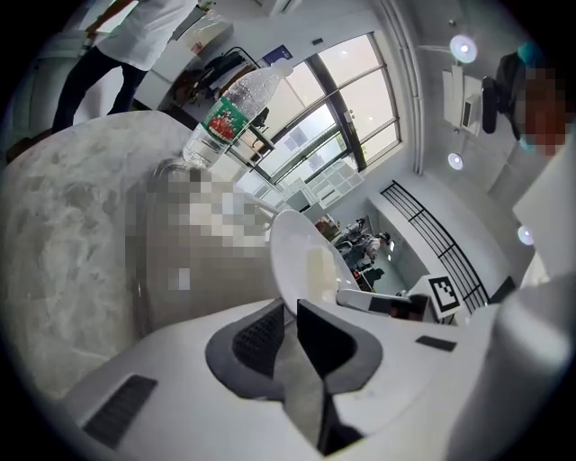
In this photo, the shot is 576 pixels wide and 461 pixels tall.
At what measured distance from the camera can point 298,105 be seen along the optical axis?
2370 millimetres

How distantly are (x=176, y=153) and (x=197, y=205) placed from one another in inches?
4.44

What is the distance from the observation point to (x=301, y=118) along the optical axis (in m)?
2.58

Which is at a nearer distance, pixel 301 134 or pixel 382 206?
pixel 301 134

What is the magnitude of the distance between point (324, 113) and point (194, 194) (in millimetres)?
3821

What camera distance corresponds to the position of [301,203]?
326.4 cm

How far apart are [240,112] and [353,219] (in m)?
6.03

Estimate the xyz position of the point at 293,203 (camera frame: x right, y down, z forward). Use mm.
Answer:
(98, -632, 3243)

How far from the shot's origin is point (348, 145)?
10.788ft

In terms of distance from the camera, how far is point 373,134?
318.3cm

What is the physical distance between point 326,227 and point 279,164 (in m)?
2.27

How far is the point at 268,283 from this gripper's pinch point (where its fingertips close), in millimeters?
89

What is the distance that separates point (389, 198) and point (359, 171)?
1.70 metres

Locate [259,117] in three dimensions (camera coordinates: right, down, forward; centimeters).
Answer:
(-52.4, -196.0, 193.5)

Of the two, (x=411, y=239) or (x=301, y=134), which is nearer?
(x=301, y=134)

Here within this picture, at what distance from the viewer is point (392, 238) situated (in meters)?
4.79

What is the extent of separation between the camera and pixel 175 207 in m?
0.13

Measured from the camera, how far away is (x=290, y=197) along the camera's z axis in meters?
3.12

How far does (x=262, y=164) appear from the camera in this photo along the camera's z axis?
125.36 inches

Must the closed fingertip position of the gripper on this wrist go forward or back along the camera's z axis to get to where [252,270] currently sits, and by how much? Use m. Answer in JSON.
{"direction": "forward", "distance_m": 0.066}

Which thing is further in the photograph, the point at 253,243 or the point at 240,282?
the point at 253,243

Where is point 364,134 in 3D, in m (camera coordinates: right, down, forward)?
(2.171, -2.796, 3.199)

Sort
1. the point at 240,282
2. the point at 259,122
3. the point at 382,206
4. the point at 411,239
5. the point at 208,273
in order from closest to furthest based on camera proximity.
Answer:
the point at 208,273 → the point at 240,282 → the point at 259,122 → the point at 411,239 → the point at 382,206

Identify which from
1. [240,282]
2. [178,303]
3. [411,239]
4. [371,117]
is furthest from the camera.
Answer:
[411,239]

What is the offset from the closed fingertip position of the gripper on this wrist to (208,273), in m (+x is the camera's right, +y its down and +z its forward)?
(-0.090, -0.010, 0.012)

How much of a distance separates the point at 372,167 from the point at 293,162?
8.815ft

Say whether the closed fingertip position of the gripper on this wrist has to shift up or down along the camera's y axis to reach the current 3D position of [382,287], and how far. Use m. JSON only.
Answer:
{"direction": "down", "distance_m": 2.870}
